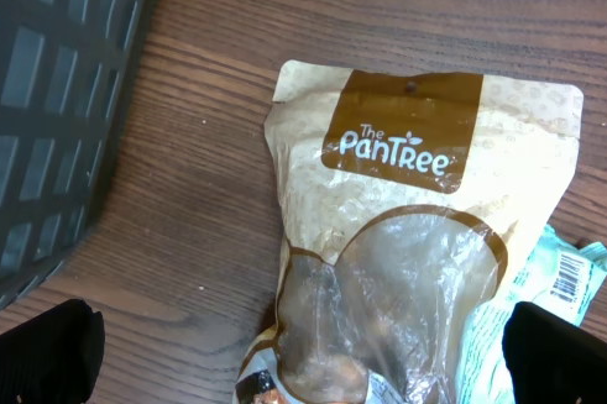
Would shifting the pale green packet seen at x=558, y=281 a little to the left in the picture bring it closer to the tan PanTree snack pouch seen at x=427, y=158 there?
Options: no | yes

yes

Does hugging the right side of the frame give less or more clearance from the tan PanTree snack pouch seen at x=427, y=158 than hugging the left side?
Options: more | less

less

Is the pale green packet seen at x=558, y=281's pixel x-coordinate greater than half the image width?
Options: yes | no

yes

